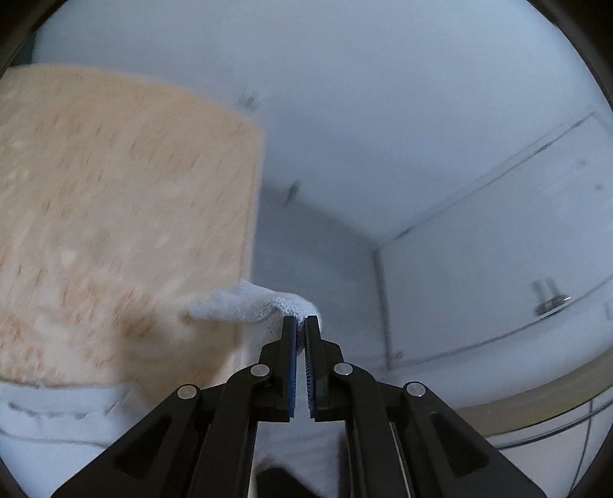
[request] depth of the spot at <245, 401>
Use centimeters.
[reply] It's about 6.5 cm away.
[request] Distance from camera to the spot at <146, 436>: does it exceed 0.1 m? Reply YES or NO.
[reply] NO
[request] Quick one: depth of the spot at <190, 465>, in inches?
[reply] About 1.9 in from the camera.
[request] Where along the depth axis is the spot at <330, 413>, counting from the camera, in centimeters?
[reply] 7.1 cm or so.
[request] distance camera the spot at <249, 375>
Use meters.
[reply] Its depth is about 0.077 m.
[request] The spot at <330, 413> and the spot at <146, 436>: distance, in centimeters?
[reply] I'd say 4.9 cm.
